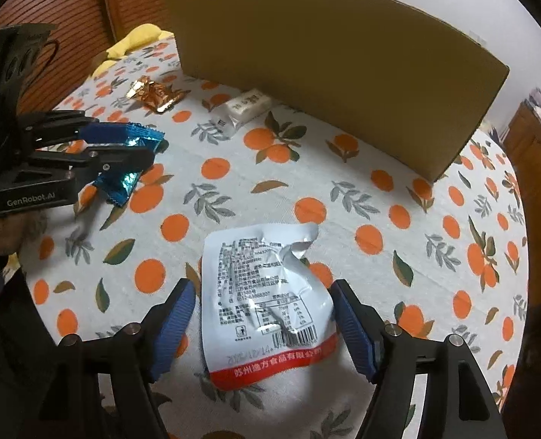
The Euclidean distance from the surface at (x=334, y=233) to the surface at (x=430, y=190) measures 4.0 inches.
The distance between the lens and the surface at (x=334, y=233) is 5.5 inches.
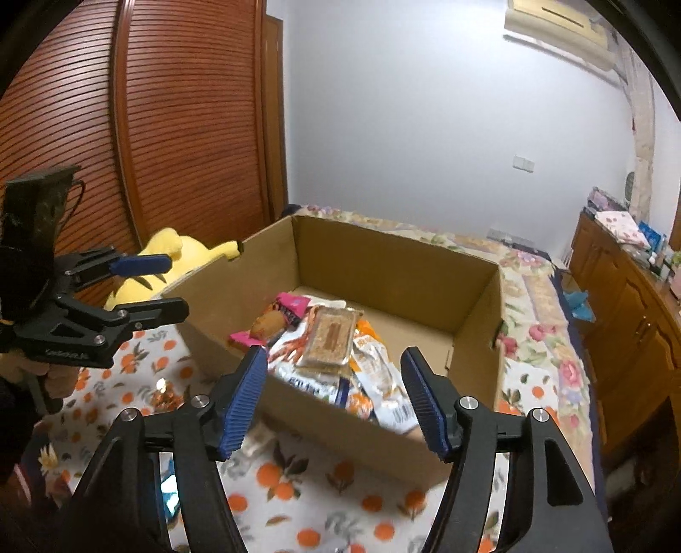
The Euclidean distance from the surface at (x=381, y=123) to the surface at (x=289, y=354) measures 75.5 inches.
The distance between the lens and the surface at (x=289, y=354) is 11.9 inches.
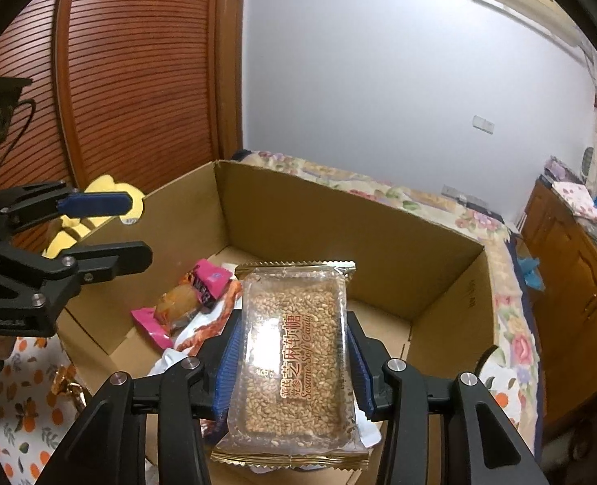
The Euclidean distance from the surface at (x=291, y=109) to the surface at (x=311, y=118) measures 7.2 inches.
The distance between the lens and the surface at (x=472, y=308) is 5.9 inches.
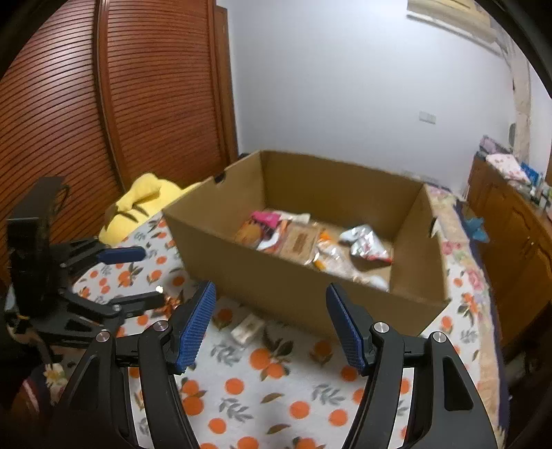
The Euclidean distance from the surface at (x=436, y=236) to the surface at (x=290, y=266) measures 6.3 inches.
The distance between the lens and the surface at (x=343, y=118) is 66.8 inches.
